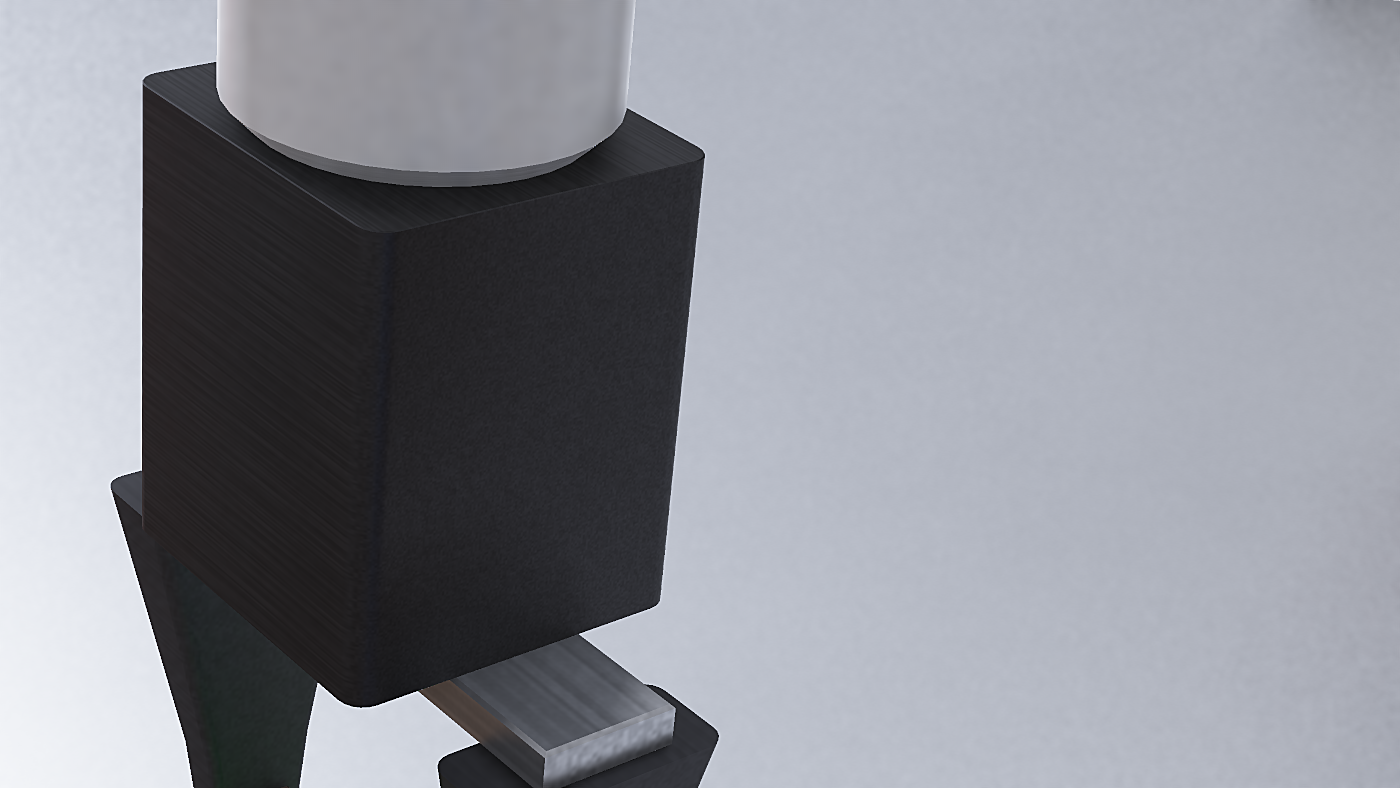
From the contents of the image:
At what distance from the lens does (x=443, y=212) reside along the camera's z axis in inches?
11.52

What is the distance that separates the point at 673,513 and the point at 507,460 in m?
0.436

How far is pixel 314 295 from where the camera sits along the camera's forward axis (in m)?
0.298

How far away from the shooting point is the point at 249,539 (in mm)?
322

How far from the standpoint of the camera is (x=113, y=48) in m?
1.001

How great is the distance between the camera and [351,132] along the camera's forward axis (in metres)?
0.293

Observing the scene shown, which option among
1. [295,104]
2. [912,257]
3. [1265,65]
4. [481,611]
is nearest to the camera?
[295,104]

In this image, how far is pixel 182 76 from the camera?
1.049 ft

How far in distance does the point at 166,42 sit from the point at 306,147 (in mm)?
732

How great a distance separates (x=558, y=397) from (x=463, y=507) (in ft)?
0.054

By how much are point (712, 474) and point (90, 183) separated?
0.270 metres

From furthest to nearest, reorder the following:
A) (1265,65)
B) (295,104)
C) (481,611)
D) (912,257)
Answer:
(1265,65)
(912,257)
(481,611)
(295,104)

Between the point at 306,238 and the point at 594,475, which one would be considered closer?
the point at 306,238

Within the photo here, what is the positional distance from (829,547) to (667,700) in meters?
0.403

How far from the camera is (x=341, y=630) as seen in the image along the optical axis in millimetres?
310

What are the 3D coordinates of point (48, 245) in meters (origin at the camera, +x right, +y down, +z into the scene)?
(-0.206, -0.047, 0.879)

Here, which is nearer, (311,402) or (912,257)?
(311,402)

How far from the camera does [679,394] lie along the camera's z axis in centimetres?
32.6

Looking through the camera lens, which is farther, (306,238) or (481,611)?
(481,611)

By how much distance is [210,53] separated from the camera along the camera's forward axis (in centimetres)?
99.6

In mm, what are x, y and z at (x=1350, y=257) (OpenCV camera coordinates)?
(200, -42, 855)

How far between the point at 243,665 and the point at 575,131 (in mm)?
110

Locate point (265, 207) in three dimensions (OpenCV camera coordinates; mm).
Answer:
(-47, -20, 301)
